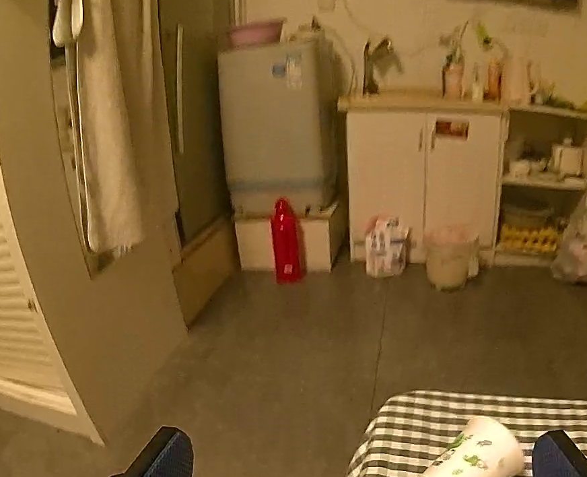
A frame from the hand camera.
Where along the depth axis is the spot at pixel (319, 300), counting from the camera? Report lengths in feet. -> 5.7ft.
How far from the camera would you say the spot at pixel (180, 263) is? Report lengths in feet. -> 5.3ft.
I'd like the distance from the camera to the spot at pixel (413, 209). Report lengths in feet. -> 6.2ft.
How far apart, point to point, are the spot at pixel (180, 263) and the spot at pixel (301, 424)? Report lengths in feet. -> 2.7ft.
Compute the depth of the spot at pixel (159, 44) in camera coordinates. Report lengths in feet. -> 4.3ft.
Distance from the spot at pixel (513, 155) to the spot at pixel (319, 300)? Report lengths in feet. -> 3.9ft.
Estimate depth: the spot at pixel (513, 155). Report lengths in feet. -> 6.0ft.
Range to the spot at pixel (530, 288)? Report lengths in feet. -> 5.4ft.
